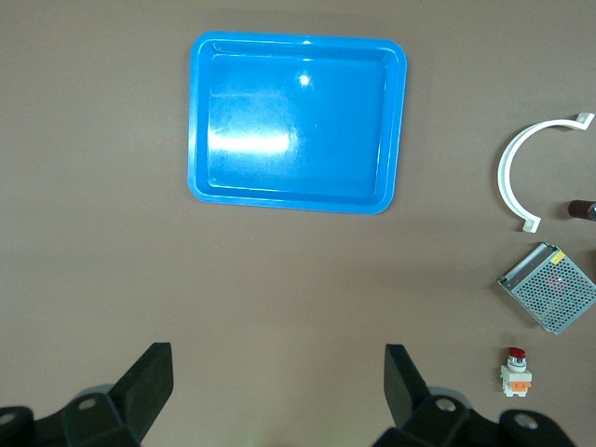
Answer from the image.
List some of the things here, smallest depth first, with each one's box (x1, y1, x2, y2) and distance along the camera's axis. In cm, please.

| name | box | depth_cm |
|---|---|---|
| metal power supply | [498, 242, 596, 334] | 57.2 |
| white curved plastic handle | [497, 113, 594, 233] | 57.4 |
| blue plastic tray | [188, 32, 407, 214] | 58.9 |

